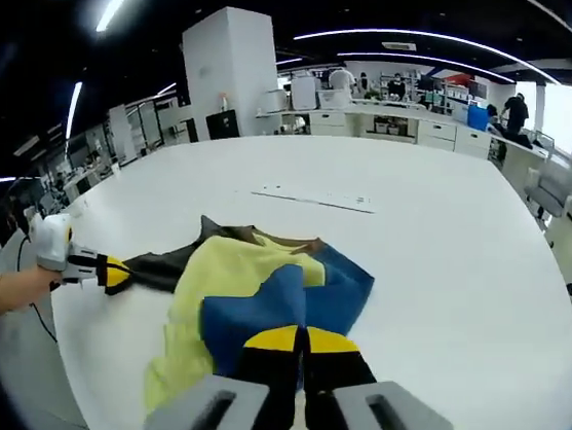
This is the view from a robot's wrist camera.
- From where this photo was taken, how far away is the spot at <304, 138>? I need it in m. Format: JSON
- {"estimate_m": 0.970}
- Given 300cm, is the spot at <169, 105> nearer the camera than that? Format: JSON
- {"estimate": false}
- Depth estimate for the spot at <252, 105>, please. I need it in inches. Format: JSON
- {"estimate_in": 104.4}
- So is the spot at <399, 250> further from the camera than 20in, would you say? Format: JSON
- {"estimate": false}
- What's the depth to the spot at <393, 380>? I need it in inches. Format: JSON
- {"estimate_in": 5.6}
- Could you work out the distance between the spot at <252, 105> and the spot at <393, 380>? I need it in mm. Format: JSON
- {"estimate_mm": 3051}
